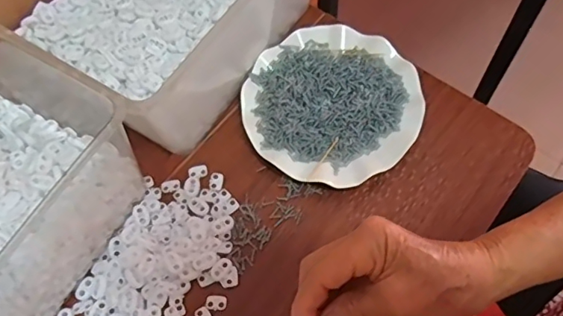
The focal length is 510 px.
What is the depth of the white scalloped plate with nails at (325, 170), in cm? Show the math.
Edge pixels: (240, 106), (425, 106)
Real size ≈ 19.5 cm
Apparent size = 425 - 240 = 185 px
Depth = focal length * real size / apparent size = 510 * 19.5 / 185 = 53.8 cm
